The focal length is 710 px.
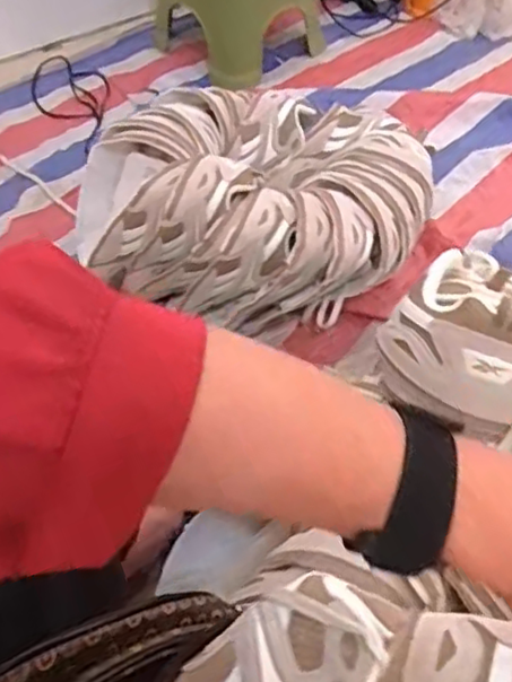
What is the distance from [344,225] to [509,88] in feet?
2.432

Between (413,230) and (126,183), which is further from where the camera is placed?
(126,183)

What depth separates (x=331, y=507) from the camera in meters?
0.257

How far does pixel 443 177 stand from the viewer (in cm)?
118.7

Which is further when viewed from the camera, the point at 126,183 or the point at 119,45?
the point at 119,45

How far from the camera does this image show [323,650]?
360 millimetres

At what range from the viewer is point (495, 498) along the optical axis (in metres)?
0.266

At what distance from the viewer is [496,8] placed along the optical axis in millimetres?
1434

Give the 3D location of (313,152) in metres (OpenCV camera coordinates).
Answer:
(0.090, -0.296, 1.096)

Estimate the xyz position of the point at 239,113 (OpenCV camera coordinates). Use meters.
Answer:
(-0.026, -0.351, 1.070)

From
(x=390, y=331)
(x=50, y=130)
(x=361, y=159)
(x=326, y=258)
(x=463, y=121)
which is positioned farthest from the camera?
(x=50, y=130)

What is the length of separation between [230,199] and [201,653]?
2.065 ft

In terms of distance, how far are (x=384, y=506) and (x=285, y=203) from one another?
711 mm

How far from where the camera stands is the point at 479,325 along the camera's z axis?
0.490 m

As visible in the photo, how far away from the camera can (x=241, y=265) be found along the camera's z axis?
91.3 centimetres

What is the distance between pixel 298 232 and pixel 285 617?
1.892 feet

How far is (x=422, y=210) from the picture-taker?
99.1 centimetres

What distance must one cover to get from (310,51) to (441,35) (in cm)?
29.3

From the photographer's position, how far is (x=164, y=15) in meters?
1.674

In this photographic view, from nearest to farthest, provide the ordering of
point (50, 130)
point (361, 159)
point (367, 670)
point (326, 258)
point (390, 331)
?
point (367, 670)
point (390, 331)
point (326, 258)
point (361, 159)
point (50, 130)

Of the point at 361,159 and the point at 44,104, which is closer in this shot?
the point at 361,159

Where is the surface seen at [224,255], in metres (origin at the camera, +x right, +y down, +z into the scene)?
(-0.040, -0.110, 0.906)

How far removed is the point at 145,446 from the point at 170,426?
0.034 feet
